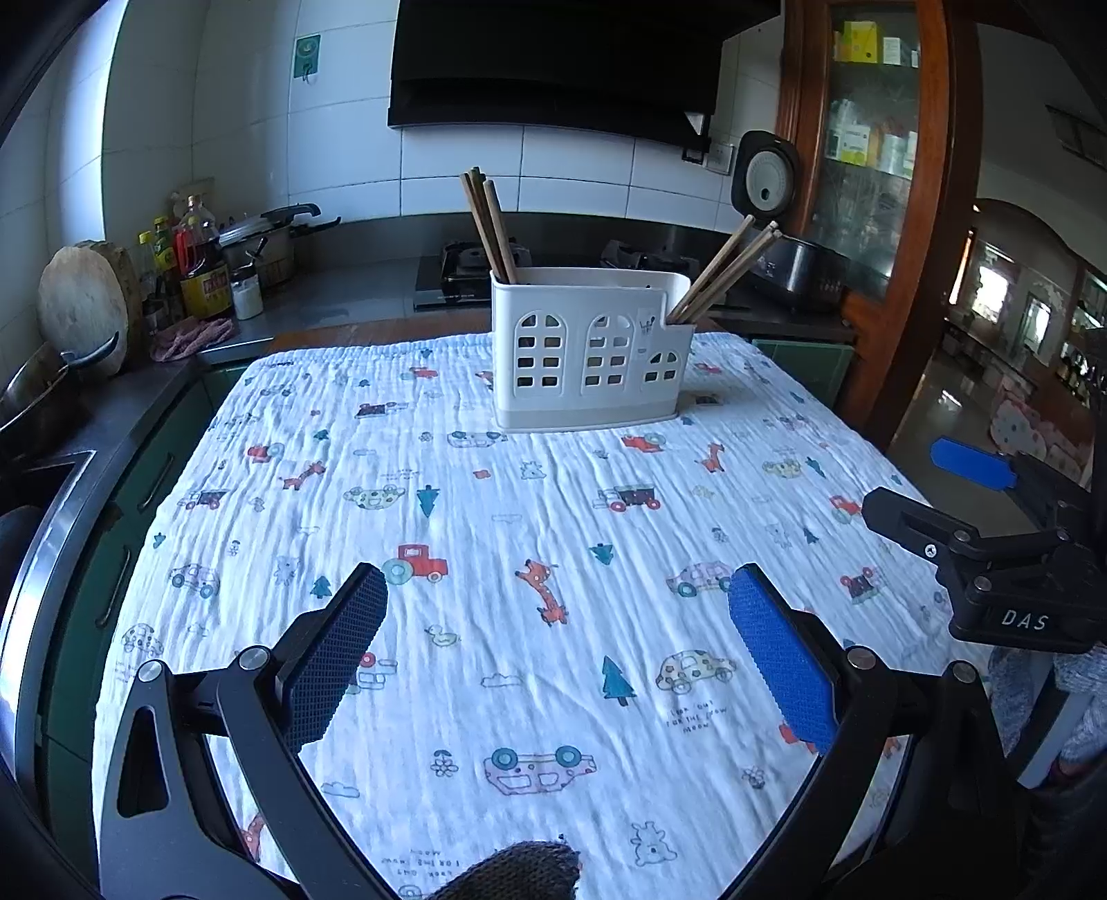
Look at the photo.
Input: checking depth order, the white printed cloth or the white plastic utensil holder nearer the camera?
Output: the white printed cloth
